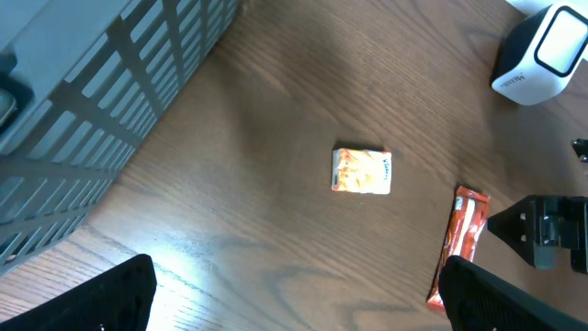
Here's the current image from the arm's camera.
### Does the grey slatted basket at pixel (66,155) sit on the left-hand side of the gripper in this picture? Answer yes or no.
Yes.

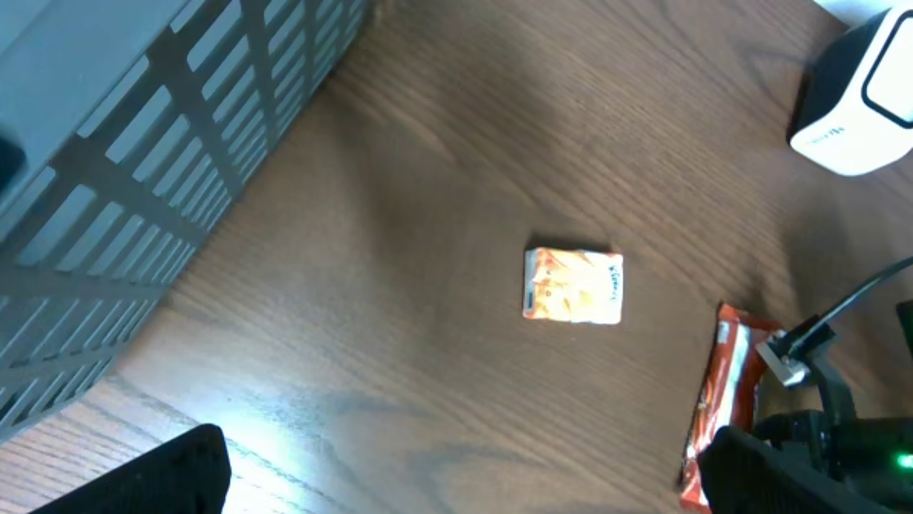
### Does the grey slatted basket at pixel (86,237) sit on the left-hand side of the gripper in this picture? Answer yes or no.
Yes.

